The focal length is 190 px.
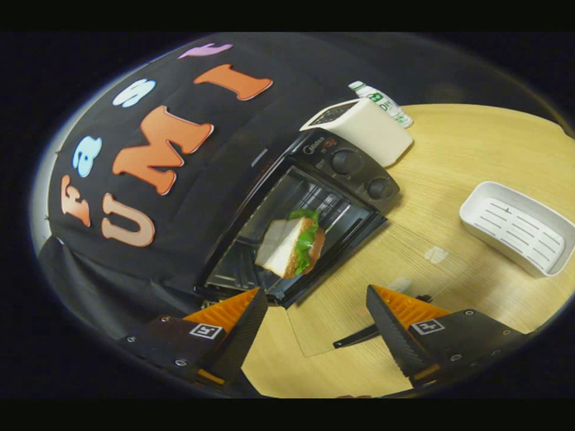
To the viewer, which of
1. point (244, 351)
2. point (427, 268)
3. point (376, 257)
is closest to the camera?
point (244, 351)

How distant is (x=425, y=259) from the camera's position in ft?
0.635

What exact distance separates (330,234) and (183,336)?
0.263 m

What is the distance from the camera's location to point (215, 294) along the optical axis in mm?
278

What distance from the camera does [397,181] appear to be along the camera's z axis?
0.996ft

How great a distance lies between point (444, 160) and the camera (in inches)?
9.17

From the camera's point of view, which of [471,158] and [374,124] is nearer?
[471,158]

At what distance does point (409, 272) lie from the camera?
0.664 ft

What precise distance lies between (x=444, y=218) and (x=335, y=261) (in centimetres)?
18.4

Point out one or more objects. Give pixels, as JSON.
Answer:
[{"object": "open toaster oven", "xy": [309, 209]}, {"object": "door", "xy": [238, 257]}]

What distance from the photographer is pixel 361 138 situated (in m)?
0.292

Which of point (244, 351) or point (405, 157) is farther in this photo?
point (405, 157)

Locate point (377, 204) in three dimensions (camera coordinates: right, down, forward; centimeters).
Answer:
(12.9, -1.9, 25.7)

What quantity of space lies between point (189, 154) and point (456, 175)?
0.692 meters

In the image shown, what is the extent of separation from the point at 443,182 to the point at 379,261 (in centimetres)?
17.5

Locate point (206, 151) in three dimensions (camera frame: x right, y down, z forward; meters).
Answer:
(-0.272, -0.236, 0.558)

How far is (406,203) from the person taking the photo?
0.263 m

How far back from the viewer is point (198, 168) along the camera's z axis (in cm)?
57.4
